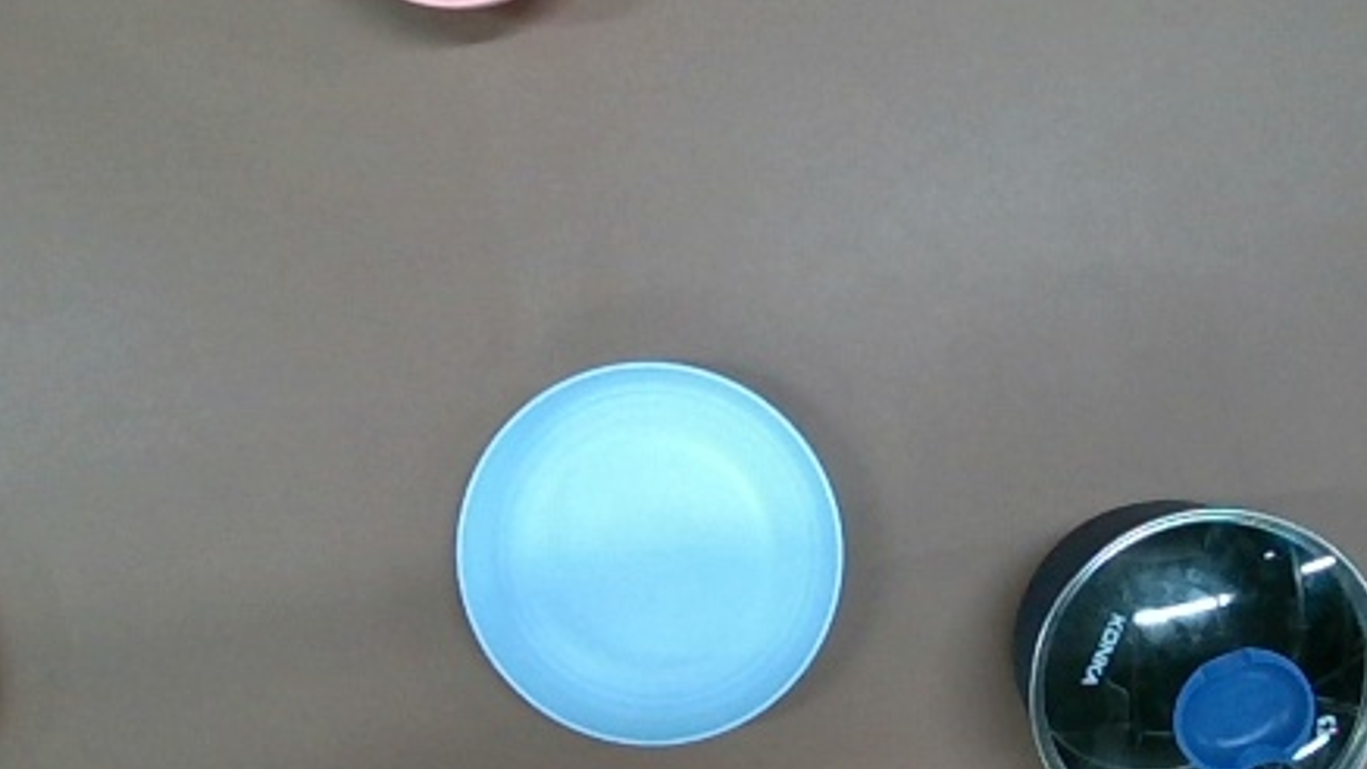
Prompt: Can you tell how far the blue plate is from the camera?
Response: ~0.650 m

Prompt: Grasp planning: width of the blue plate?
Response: ~0.202 m

